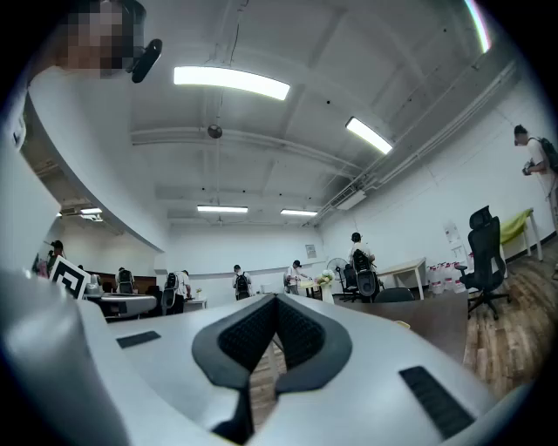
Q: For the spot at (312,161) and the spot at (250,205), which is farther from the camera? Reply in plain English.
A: That's the spot at (250,205).
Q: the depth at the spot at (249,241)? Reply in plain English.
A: The depth is 4.09 meters.
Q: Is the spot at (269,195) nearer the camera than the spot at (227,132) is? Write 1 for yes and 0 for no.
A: 0
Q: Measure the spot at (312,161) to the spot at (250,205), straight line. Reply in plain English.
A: approx 2.06 meters
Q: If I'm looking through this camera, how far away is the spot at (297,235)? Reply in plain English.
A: I'd estimate 4.81 meters.
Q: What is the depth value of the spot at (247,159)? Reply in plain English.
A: Somewhere near 2.48 meters.
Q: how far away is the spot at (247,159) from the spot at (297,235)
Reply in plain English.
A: 3.18 meters
